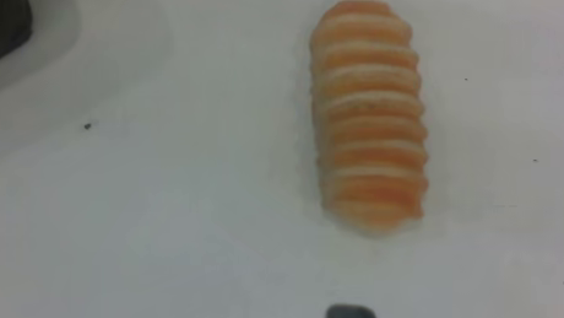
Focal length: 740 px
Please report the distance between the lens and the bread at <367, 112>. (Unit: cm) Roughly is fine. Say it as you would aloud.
Forty-three centimetres
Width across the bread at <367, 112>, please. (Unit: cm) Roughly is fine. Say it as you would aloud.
Six centimetres
